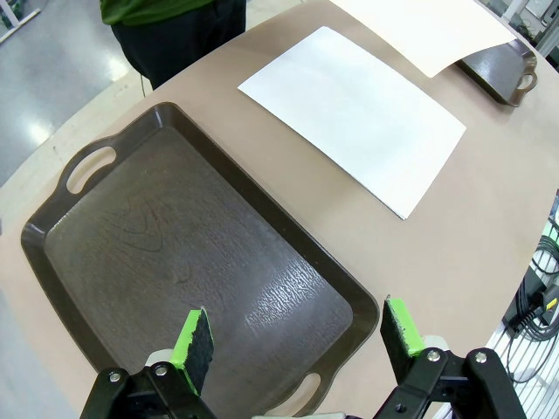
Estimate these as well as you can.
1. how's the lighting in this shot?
Bright, with some glare on the tray
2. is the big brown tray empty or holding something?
The big brown tray is empty.
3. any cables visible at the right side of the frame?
Yes, there are black cables at the right edge.
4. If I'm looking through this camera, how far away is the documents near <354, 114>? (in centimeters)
In this image, the depth of the documents near <354, 114> is roughly 42.8 cm.
